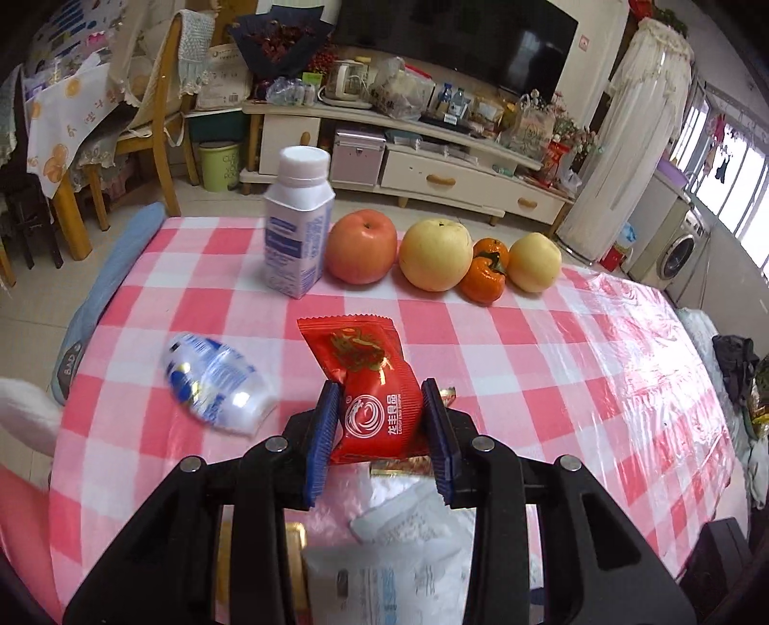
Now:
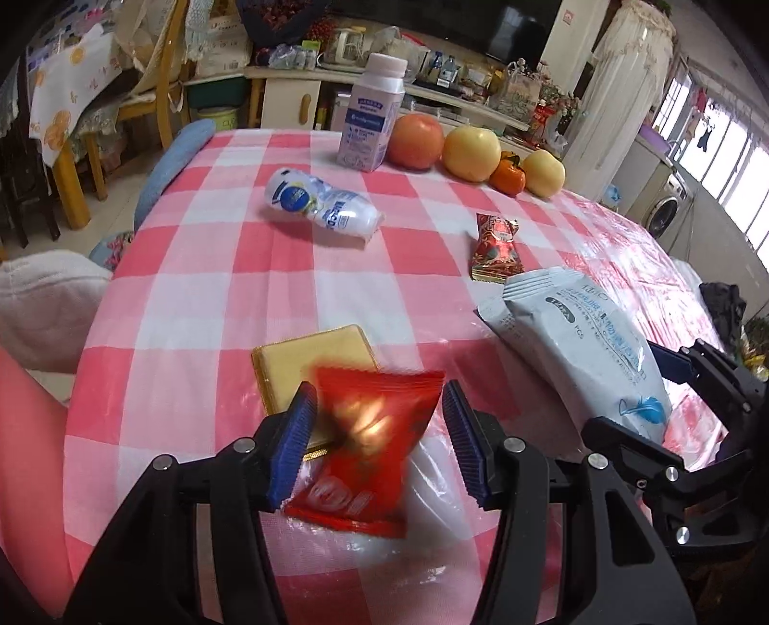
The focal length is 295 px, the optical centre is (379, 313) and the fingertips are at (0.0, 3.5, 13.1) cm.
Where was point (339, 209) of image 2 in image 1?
[219, 405]
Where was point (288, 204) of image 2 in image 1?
[177, 387]
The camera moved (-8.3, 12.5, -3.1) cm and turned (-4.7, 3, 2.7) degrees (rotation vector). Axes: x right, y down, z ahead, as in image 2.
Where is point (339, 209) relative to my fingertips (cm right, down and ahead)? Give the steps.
Same point in image 1: (219, 405)
Lens distortion: too large to triangulate
Depth ≈ 19.6 cm
Right of the camera ≈ -2.8 cm
Down from the camera ≈ -7.3 cm
From the fingertips = (right, down, depth) - fingertips = (-2.8, -7.3, 19.6) - (0.0, 3.5, 13.1) = (-2.8, -10.8, 6.5) cm
Is that point where the fingertips would close? no
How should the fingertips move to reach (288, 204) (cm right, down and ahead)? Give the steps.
Same point in image 1: (177, 387)
Lens distortion: too large to triangulate
Depth ≈ 19.3 cm
Right of the camera ≈ -6.5 cm
Down from the camera ≈ -7.8 cm
From the fingertips = (right, down, depth) - fingertips = (-6.5, -7.8, 19.3) - (0.0, 3.5, 13.1) = (-6.5, -11.3, 6.2) cm
Is that point where the fingertips would close? no
